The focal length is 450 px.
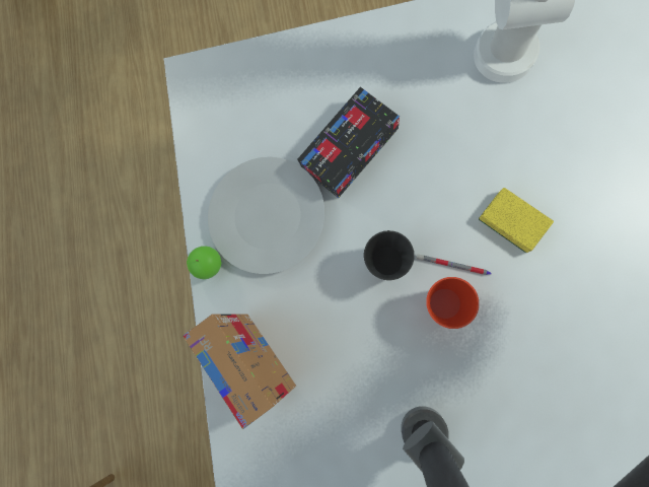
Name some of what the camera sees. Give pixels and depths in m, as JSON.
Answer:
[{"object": "box", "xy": [239, 364], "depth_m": 0.671}, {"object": "cup", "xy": [452, 302], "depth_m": 0.836}, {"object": "sponge", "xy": [515, 220], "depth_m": 0.820}, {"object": "pen", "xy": [452, 264], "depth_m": 0.840}]

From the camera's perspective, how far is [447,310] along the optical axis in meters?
0.83

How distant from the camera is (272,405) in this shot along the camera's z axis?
0.66 meters

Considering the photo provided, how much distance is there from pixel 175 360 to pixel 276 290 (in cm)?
111.6

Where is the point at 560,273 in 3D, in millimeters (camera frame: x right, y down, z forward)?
(430, 55, 826)

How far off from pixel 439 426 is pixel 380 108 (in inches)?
22.85

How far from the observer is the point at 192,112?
960 millimetres

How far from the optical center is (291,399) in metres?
0.85

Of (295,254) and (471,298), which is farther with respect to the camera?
(295,254)

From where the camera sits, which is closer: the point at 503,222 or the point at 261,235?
the point at 503,222

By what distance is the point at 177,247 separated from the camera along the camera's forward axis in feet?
6.16

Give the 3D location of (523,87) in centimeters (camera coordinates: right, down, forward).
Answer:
(39.0, -30.5, 88.6)

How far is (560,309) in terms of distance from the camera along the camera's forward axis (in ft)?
2.68

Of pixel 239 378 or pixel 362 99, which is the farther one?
pixel 362 99

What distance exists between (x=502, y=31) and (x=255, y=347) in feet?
2.30

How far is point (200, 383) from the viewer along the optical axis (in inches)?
70.14

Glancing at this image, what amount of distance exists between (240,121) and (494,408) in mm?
739

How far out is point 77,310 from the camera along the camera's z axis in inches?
74.24
